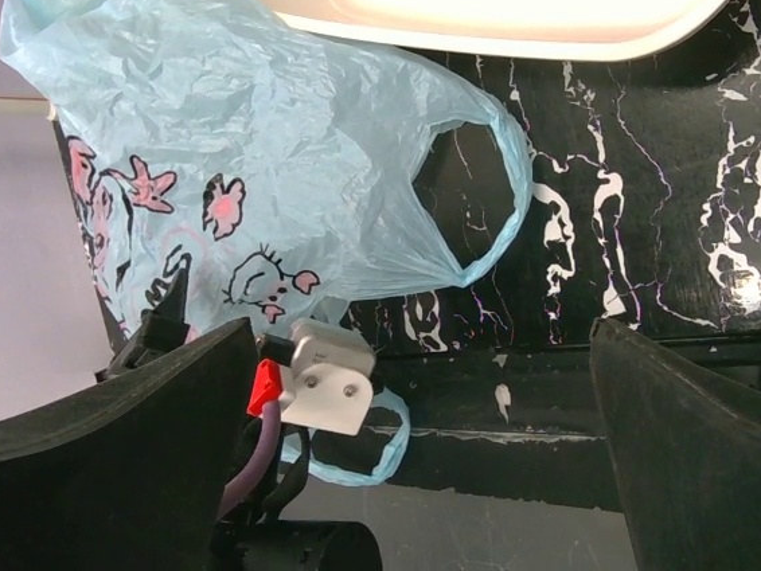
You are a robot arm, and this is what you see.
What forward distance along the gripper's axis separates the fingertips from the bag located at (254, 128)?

232 millimeters

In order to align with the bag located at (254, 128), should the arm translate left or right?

left

